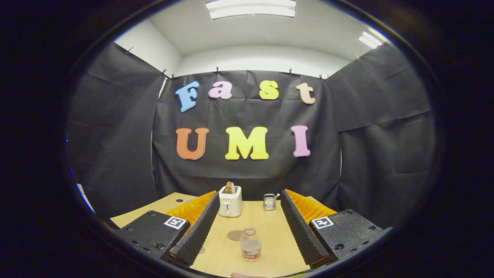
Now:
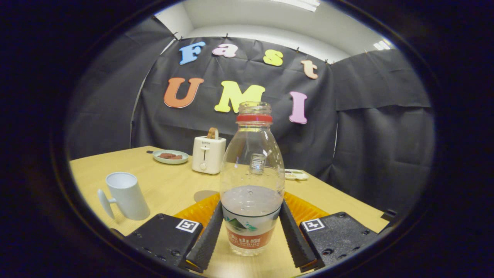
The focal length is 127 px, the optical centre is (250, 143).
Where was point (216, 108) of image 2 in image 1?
[226, 156]
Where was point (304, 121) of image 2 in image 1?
[307, 153]
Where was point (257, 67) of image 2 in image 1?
[256, 106]
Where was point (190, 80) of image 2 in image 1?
[196, 130]
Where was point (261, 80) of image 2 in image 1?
[261, 119]
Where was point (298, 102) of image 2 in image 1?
[300, 136]
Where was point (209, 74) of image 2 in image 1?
[212, 122]
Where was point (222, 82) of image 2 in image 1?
[226, 130]
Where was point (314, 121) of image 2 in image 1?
[318, 148]
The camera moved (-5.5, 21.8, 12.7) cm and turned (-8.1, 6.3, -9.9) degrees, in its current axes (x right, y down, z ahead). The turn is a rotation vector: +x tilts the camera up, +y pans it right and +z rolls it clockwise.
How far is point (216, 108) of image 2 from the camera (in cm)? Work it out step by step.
Same point in image 1: (226, 156)
Lens distortion: too large to triangulate
Estimated depth ≈ 84.6 cm
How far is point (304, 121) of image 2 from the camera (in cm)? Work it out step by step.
Same point in image 1: (307, 153)
Lens distortion: too large to triangulate
Estimated depth ≈ 92.9 cm
